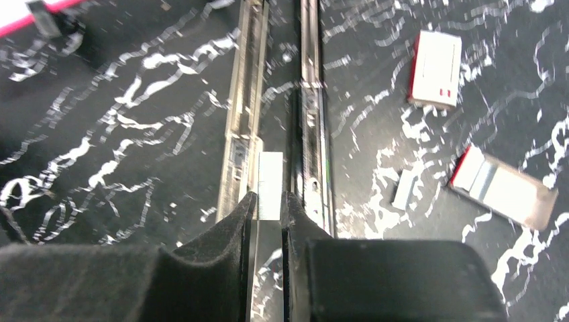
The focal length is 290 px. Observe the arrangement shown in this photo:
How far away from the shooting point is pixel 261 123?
26.7 cm

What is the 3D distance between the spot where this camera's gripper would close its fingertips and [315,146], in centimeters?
9.4

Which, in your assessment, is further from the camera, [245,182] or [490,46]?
[490,46]

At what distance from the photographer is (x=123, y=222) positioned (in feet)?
0.82

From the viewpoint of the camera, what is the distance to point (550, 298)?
22.8 cm

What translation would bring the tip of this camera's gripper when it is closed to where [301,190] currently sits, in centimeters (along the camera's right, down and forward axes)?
(2.1, 0.4, 8.7)

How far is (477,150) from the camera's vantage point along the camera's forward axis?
24.5 cm

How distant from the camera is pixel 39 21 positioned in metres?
0.25

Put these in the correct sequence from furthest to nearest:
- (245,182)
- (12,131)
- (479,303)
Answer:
1. (12,131)
2. (245,182)
3. (479,303)

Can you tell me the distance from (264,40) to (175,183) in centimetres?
15.5

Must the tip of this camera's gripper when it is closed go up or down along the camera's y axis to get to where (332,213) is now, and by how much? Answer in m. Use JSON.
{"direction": "down", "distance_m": 0.024}

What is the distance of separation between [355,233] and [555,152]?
19.3 centimetres

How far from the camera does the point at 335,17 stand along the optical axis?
0.29 m

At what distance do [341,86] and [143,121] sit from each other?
0.19m

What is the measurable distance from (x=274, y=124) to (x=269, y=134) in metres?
0.01

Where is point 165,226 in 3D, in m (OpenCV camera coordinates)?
(-0.102, 0.053, 0.248)

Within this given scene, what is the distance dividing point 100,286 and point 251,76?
0.790ft

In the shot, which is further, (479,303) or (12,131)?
(12,131)

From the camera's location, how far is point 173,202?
0.829ft

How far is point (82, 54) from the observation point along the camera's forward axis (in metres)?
0.29

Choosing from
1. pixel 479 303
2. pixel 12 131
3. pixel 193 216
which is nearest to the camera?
pixel 479 303

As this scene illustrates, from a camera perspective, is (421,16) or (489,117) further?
(421,16)

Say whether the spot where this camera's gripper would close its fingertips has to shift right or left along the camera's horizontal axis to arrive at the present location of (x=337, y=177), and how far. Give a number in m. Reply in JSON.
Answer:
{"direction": "right", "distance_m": 0.053}

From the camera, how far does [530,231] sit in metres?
0.24

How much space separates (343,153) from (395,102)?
0.231 ft

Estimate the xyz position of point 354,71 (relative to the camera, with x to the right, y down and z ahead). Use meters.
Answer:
(0.066, -0.088, 0.277)

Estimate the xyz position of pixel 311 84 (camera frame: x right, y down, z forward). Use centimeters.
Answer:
(2.2, -6.7, 24.5)
